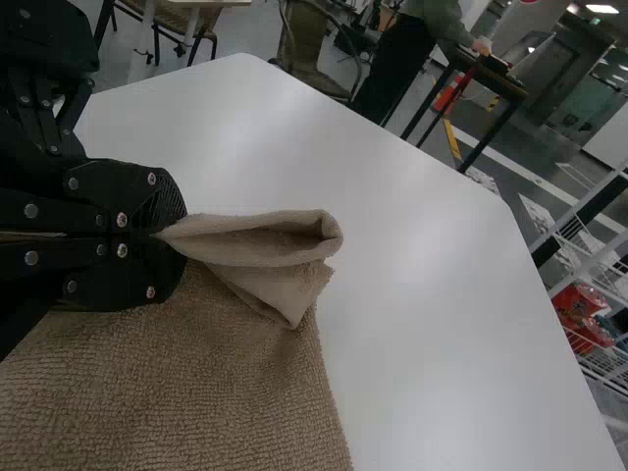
Q: Depth estimate for the spot at pixel x=557, y=288, please. Measure in cm. Just the number.
A: 115.3
Q: At what distance from the camera does the spot at pixel x=253, y=39 appear (cm)? Just the number.
A: 348.7
Q: Depth to the spot at pixel x=480, y=323, please. Measure in cm. Just the number.
A: 39.9
Q: Which is the more distant of the spot at pixel x=521, y=266 and the spot at pixel x=395, y=456?
A: spot at pixel x=521, y=266
Q: Which one is farther, camera-wise: the spot at pixel x=331, y=328 or the spot at pixel x=351, y=186?
A: spot at pixel x=351, y=186
